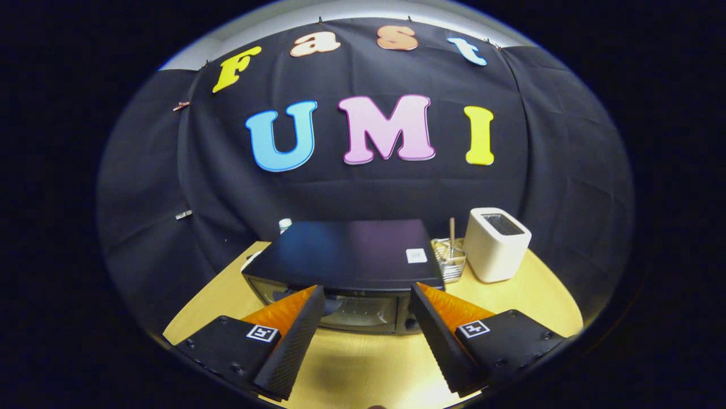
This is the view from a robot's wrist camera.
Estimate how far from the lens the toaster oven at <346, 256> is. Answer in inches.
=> ~11.5 inches
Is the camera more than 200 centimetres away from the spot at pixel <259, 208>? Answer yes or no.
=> no
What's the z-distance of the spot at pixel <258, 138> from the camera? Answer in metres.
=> ~0.631 metres
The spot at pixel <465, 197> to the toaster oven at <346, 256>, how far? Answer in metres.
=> ~0.679 metres
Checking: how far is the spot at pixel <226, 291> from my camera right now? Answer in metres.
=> ~0.400 metres
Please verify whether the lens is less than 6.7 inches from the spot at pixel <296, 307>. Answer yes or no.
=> yes
